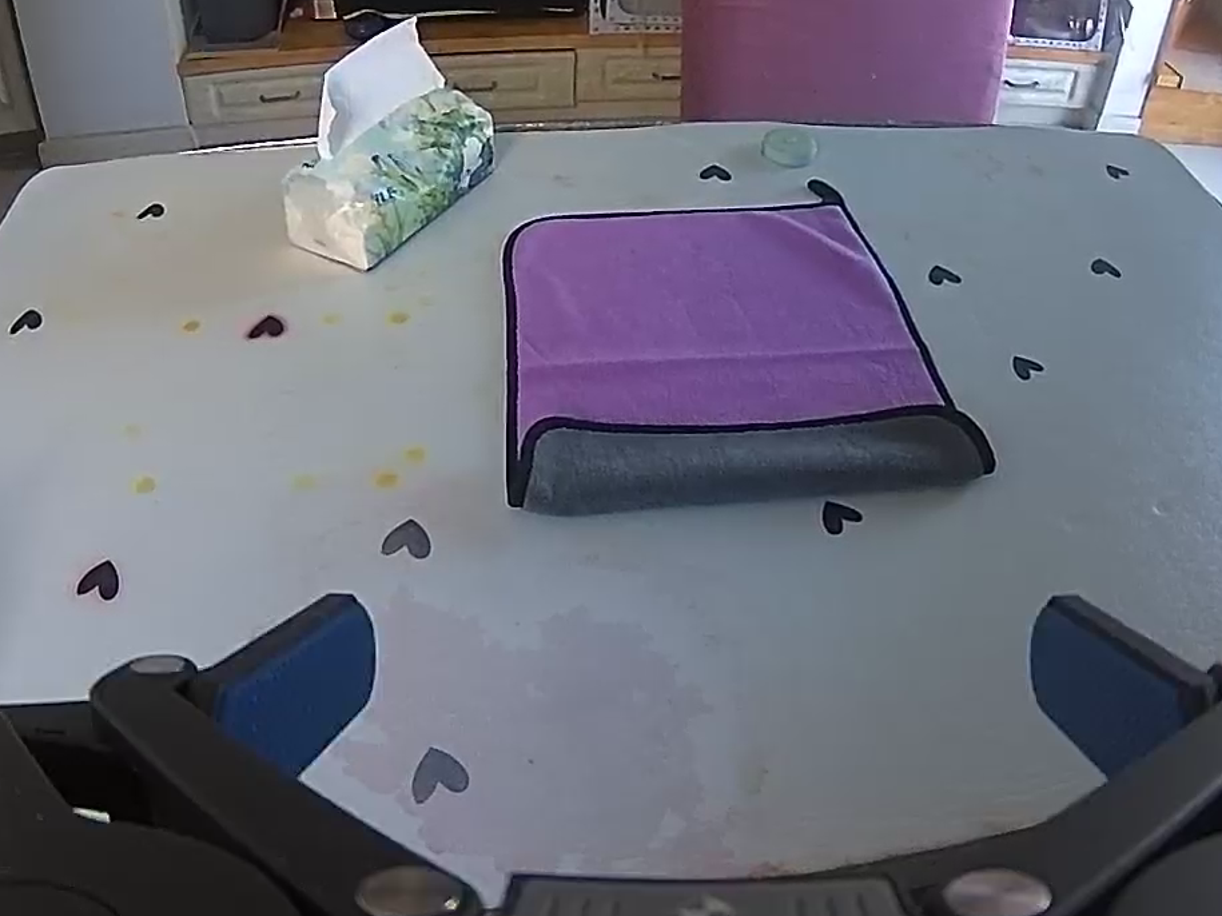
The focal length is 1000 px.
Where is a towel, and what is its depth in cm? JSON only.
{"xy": [727, 354], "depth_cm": 68.2}
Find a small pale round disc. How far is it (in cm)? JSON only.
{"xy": [789, 147], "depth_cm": 90.6}
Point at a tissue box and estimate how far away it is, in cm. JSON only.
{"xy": [389, 187], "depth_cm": 71.3}
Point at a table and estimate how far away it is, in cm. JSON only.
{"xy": [172, 468], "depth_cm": 56.6}
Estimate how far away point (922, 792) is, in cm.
45.4
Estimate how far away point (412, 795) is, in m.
0.432
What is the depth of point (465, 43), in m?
2.210
